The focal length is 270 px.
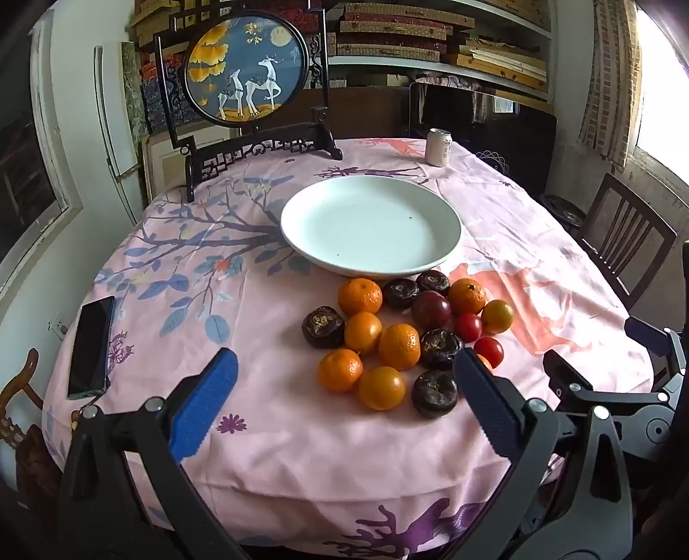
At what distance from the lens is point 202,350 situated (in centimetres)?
23.8

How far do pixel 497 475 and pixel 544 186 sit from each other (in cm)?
173.8

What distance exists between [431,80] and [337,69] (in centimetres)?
50.3

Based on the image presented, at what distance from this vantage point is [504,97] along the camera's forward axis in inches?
39.96

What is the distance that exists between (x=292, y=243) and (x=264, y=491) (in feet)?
0.844

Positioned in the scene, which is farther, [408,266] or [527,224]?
[527,224]

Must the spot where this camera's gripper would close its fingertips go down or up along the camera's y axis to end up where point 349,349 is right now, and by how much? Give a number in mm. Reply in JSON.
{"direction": "down", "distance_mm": 33}

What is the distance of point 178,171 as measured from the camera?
1182mm

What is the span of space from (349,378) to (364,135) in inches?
50.45

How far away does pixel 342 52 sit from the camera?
95.1 cm

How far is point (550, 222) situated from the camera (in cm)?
39.7

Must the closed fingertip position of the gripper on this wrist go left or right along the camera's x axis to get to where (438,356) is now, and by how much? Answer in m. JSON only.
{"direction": "right", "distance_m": 0.084}

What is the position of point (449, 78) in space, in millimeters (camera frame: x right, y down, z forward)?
(570, -1063, 1069)

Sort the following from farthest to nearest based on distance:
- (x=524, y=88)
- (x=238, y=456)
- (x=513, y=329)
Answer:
(x=524, y=88) > (x=513, y=329) > (x=238, y=456)

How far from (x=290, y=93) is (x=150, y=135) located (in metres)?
1.158

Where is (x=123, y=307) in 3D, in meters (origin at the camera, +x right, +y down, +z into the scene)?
(-0.312, 0.048, 0.275)

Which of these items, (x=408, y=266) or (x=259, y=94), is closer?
(x=408, y=266)

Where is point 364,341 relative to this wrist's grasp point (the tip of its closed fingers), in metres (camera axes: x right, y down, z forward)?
(0.017, 0.024, 0.093)

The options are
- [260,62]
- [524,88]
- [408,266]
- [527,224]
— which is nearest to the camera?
[408,266]

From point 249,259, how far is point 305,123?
0.443m

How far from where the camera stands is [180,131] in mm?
1063

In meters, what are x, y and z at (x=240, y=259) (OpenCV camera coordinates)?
(-0.141, -0.019, 0.340)

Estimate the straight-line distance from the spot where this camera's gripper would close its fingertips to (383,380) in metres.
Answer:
0.083

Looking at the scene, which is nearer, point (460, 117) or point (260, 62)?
point (260, 62)

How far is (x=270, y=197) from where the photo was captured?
0.472 m

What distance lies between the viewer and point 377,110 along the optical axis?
44.63 inches

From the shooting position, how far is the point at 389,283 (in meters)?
0.287
